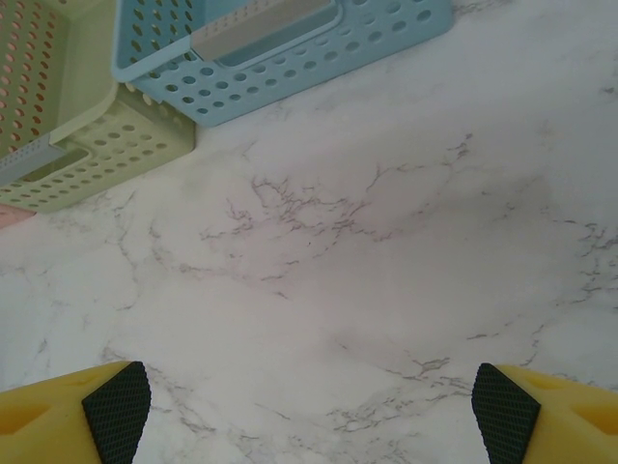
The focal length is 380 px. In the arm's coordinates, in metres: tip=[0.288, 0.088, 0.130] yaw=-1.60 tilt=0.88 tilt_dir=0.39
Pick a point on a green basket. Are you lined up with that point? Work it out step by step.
Green basket: at (80, 132)
Going straight down, the gripper lands at: (415, 372)
Offset right in the image ≈ -0.193 m
Offset up in the image ≈ 0.150 m
Image right, in the arm's axes = (cos(yaw), sin(yaw)) = (cos(-1.60), sin(-1.60)) = (-0.029, -1.000)
Image up, in the arm's axes = (-sin(yaw), cos(yaw)) = (1.000, -0.029)
Move = offset right · image right + offset up · image up = -0.193 · (-0.029, -1.000) + 0.150 · (1.000, -0.029) = (0.156, 0.189) m
Target = tip + move = (0.288, 0.088) + (0.156, 0.189) = (0.444, 0.277) m
Distance to move = √(0.156² + 0.189²) = 0.245 m
Lined up (within 0.02 m)? 0.245 ≥ 0.02, so no
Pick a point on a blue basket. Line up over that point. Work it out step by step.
Blue basket: at (175, 53)
Going straight down, the gripper lands at: (415, 372)
Offset right in the image ≈ -0.100 m
Offset up in the image ≈ 0.169 m
Image right, in the arm's axes = (cos(yaw), sin(yaw)) = (cos(-1.60), sin(-1.60)) = (-0.029, -1.000)
Image up, in the arm's axes = (-sin(yaw), cos(yaw)) = (1.000, -0.029)
Move = offset right · image right + offset up · image up = -0.100 · (-0.029, -1.000) + 0.169 · (1.000, -0.029) = (0.172, 0.095) m
Target = tip + move = (0.288, 0.088) + (0.172, 0.095) = (0.460, 0.183) m
Distance to move = √(0.172² + 0.095²) = 0.196 m
Lined up already (within 0.02 m)? 0.196 ≥ 0.02, so no
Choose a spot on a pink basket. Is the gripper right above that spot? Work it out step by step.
Pink basket: at (12, 215)
Going straight down, the gripper lands at: (415, 372)
Offset right in the image ≈ -0.384 m
Offset up in the image ≈ 0.144 m
Image right, in the arm's axes = (cos(yaw), sin(yaw)) = (cos(-1.60), sin(-1.60)) = (-0.029, -1.000)
Image up, in the arm's axes = (-sin(yaw), cos(yaw)) = (1.000, -0.029)
Move = offset right · image right + offset up · image up = -0.384 · (-0.029, -1.000) + 0.144 · (1.000, -0.029) = (0.155, 0.380) m
Target = tip + move = (0.288, 0.088) + (0.155, 0.380) = (0.443, 0.468) m
Distance to move = √(0.155² + 0.380²) = 0.410 m
Lined up (within 0.02 m)? 0.410 ≥ 0.02, so no
